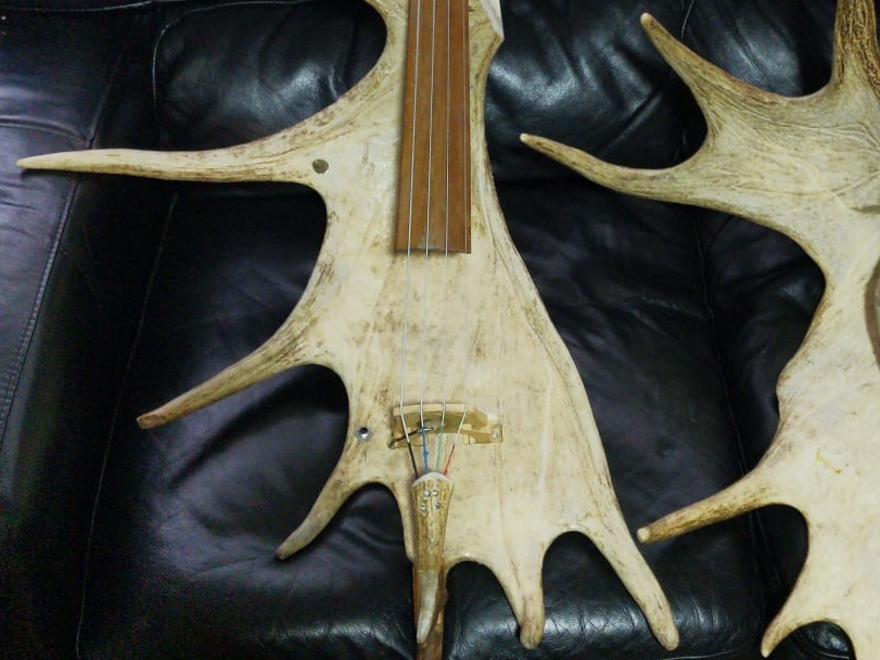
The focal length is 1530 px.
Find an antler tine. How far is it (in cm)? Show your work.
Location: (179, 164)
Edge pixels: (17, 162), (309, 167)
Span in pixels = √((309 - 17)² + (167 - 162)²) = 292 px
Real span ≈ 24.7 cm
Depth = focal length × real span / span in pixels = 1530 × 24.7 / 292 = 129.4 cm
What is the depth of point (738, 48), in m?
1.570
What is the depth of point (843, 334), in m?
1.328
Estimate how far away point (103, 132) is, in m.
1.390
